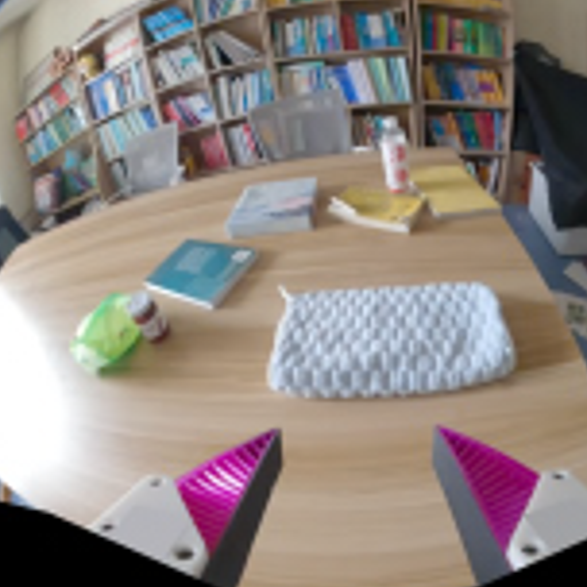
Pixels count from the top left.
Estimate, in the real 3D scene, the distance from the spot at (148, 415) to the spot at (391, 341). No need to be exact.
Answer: 41 centimetres
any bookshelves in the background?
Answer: Yes, there are full bookshelves along the back of the room.
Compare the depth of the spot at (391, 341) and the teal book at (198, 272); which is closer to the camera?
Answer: I'd say the spot at (391, 341).
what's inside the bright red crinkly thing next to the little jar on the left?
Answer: The crinkly thing by the jar is green, not red, and I can't tell what's inside it.
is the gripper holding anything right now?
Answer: No, the jaws are open with nothing between them.
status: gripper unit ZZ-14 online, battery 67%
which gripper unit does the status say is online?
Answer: The status says unit ZZ-14 is online.
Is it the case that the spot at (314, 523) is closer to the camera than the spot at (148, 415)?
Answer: Yep.
